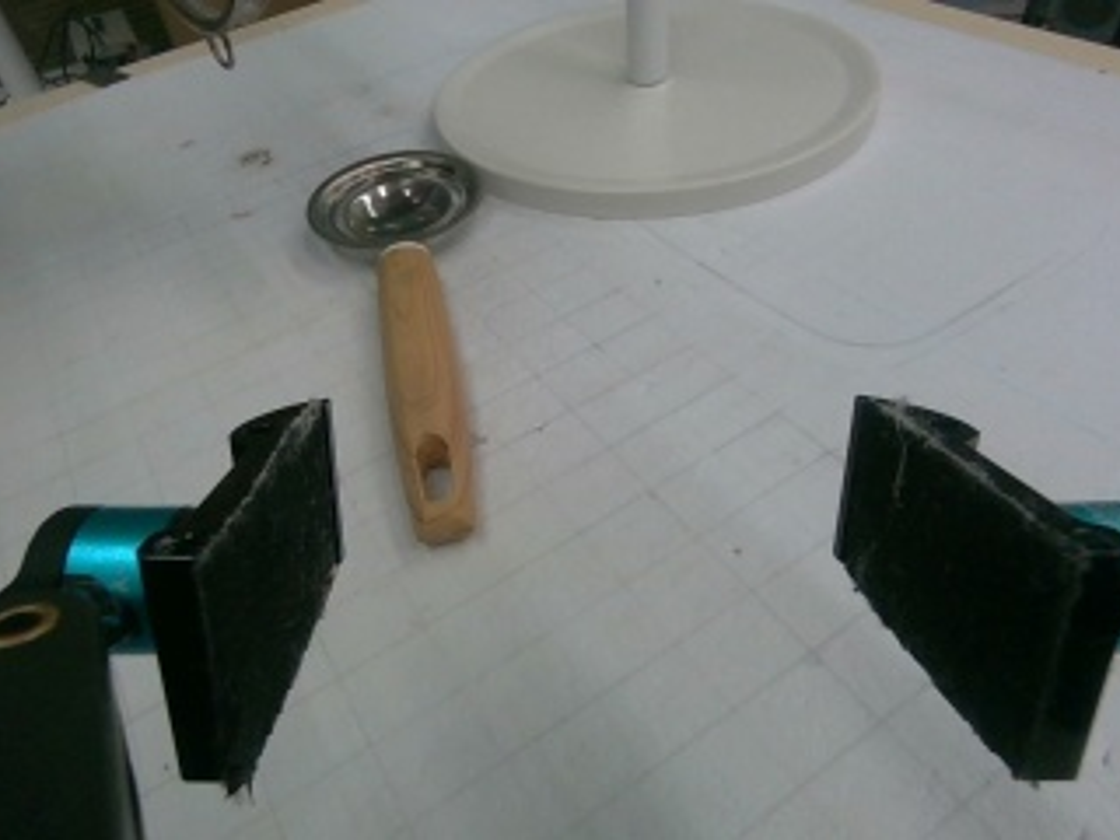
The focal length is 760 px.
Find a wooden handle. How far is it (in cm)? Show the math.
Location: (425, 393)
Endpoints: (388, 399), (461, 389)
Apparent span = √((461 − 388)² + (399 − 389)²) = 74 px
Actual span ≈ 2.2 cm
Distance = focal length × actual span / apparent span = 760 × 2.2 / 74 = 22.6 cm
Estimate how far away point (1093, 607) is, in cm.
6.5
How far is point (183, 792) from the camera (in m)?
0.169
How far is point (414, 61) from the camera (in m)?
0.448
